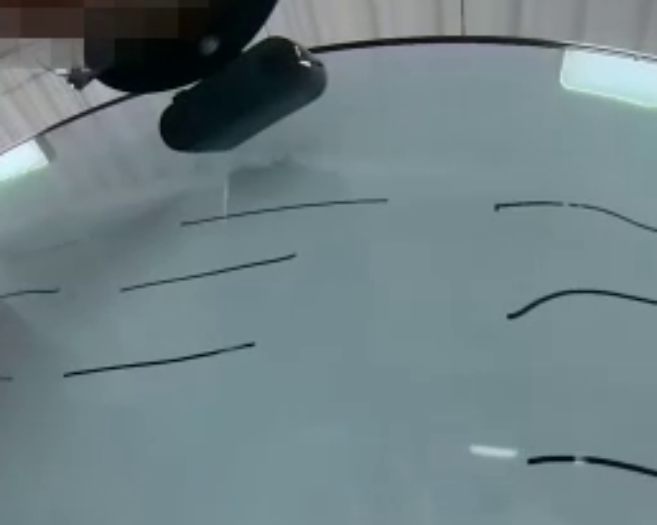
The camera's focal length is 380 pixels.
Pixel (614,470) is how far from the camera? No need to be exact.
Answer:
3 inches
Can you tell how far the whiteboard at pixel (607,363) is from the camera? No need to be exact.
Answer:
5 inches
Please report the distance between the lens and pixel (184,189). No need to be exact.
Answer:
11 inches
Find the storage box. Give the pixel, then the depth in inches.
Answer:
I can't find the storage box in this picture.
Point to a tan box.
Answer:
I'd need a view that shows the tan box, and this one doesn't.
